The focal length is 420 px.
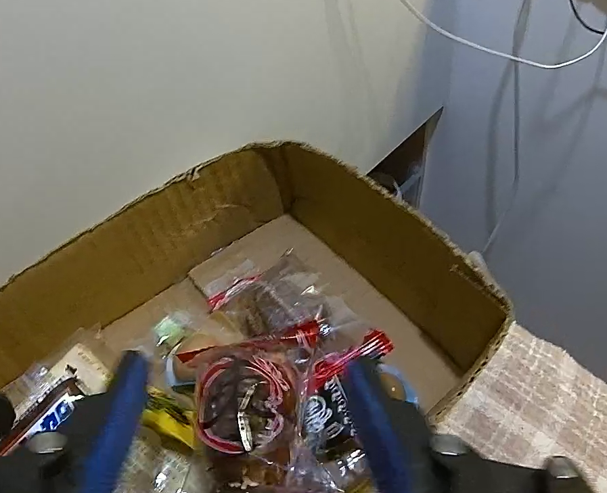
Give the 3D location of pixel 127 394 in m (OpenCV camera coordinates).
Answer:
(-0.042, 0.037, 0.092)

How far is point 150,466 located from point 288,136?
28.8 cm

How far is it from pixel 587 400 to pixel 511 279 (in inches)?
22.45

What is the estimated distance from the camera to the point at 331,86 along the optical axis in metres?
0.37

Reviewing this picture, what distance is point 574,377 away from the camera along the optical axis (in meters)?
0.19

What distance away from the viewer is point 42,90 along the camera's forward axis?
0.18 m

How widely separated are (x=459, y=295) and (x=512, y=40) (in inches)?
17.84

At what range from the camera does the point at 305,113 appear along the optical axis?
35.9 cm

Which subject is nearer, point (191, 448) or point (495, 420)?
point (191, 448)

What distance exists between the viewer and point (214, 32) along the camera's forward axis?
0.24m

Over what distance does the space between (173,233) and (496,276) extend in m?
0.67

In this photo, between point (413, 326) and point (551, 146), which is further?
point (551, 146)

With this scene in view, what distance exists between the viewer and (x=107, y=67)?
0.20 metres

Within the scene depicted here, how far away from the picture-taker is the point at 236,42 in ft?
0.86

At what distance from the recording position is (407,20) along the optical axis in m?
0.41

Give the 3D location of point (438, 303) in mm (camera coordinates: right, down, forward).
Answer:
(65, 26, 192)

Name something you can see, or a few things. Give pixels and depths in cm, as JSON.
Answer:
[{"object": "box", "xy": [430, 249], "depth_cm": 18.3}, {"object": "checked cloth", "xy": [579, 439], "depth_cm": 16.5}]

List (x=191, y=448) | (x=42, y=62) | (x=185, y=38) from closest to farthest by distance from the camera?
(x=191, y=448), (x=42, y=62), (x=185, y=38)
